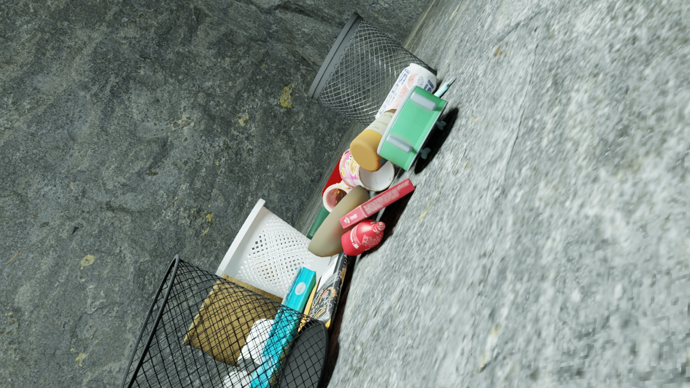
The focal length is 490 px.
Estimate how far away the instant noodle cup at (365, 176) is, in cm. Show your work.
Edges: (338, 163), (393, 180)
Physical span ≈ 11.0 cm
Apparent span = √((393 − 338)² + (180 − 163)²) = 58 px
Depth = focal length × physical span / apparent span = 490 × 11.0 / 58 = 92.9 cm
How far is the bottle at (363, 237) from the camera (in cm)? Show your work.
Edges: (341, 247), (385, 225)
Physical span ≈ 7.4 cm
Apparent span = √((385 − 341)² + (247 − 225)²) = 49 px
Depth = focal length × physical span / apparent span = 490 × 7.4 / 49 = 74.0 cm
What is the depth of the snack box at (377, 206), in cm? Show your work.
Edges: (340, 224), (412, 183)
Physical span ≈ 12.8 cm
Apparent span = √((412 − 340)² + (224 − 183)²) = 83 px
Depth = focal length × physical span / apparent span = 490 × 12.8 / 83 = 75.6 cm
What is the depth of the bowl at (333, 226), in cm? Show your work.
Edges: (361, 187), (319, 256)
Physical span ≈ 14.7 cm
Apparent span = √((361 − 319)² + (256 − 187)²) = 81 px
Depth = focal length × physical span / apparent span = 490 × 14.7 / 81 = 88.9 cm
